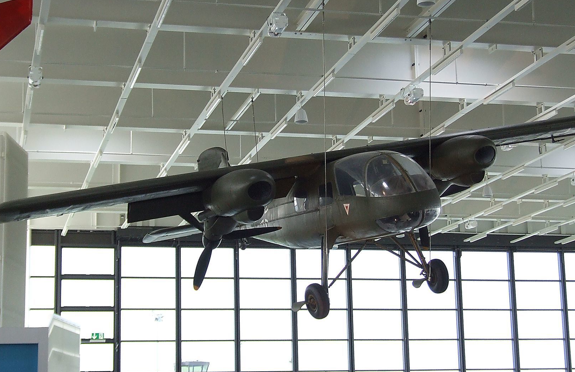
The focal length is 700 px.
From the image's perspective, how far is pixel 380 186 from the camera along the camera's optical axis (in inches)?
266

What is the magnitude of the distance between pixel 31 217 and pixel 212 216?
1.84m

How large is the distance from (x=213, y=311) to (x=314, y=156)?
1226 cm

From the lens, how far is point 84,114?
11.2 meters

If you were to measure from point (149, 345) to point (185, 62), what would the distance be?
1079 centimetres

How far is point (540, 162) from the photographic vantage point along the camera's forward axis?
1434 centimetres

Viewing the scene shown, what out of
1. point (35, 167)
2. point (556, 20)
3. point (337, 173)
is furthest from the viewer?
point (35, 167)

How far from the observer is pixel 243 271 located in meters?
19.5

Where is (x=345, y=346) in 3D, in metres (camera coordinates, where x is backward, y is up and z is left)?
(-19.78, -4.55, -1.63)

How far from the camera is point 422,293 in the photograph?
20.5 metres

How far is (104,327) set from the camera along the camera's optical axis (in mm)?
18360

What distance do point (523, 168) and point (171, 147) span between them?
23.3 ft

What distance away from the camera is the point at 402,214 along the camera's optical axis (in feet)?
21.7

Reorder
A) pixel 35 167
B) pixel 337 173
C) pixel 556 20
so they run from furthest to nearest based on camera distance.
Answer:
1. pixel 35 167
2. pixel 556 20
3. pixel 337 173

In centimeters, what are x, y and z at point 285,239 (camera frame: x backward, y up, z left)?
(-792, -60, 2)

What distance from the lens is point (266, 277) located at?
19656 millimetres

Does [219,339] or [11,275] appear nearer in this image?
[11,275]

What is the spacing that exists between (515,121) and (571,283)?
11078 millimetres

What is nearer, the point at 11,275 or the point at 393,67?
the point at 11,275

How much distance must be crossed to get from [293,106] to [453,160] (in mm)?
4310

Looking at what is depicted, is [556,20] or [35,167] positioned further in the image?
[35,167]

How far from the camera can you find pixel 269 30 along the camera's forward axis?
8112mm

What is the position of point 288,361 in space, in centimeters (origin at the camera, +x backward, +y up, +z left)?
(-1930, -484, -4)
